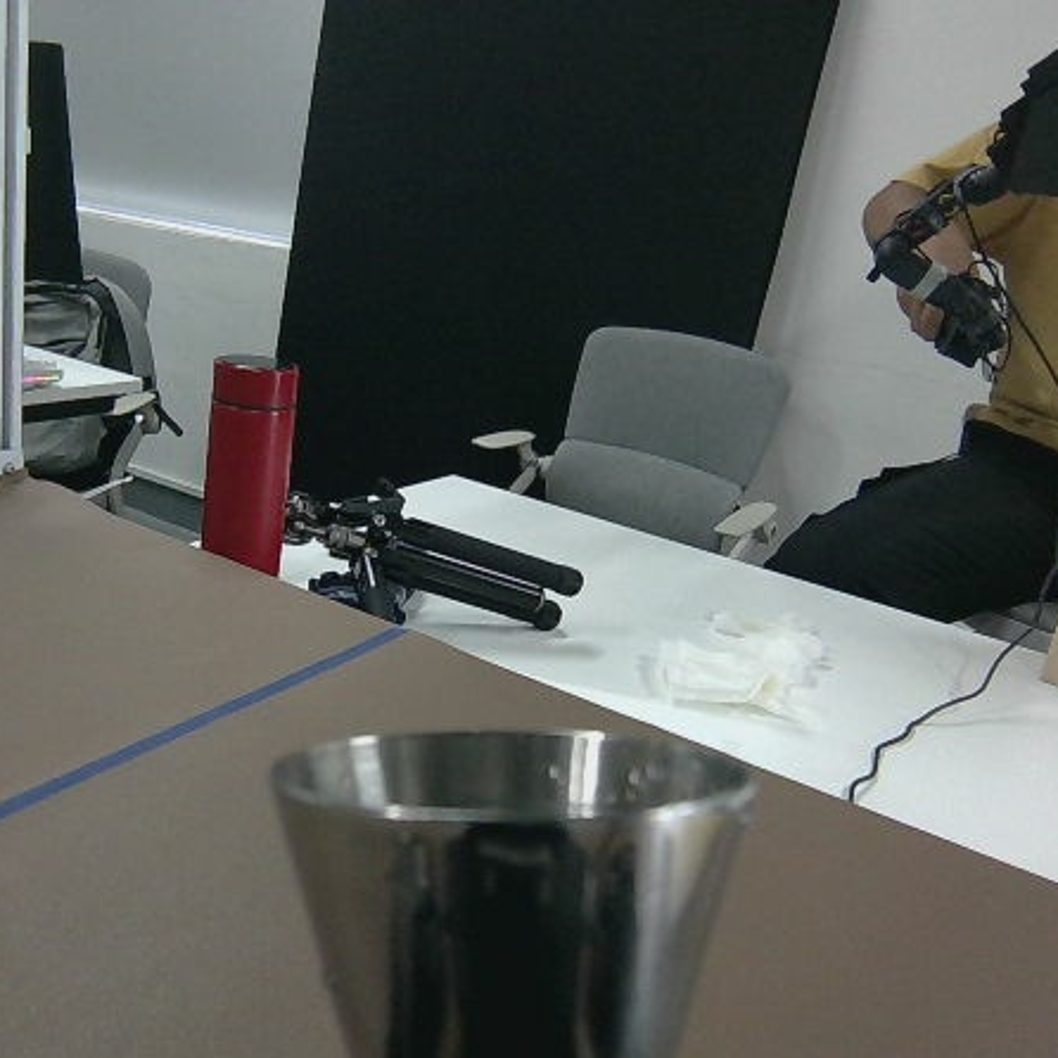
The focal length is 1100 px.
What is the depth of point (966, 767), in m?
0.856
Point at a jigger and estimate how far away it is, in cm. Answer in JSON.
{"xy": [454, 829], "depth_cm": 19.3}
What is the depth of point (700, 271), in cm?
229.6
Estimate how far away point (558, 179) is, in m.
2.396
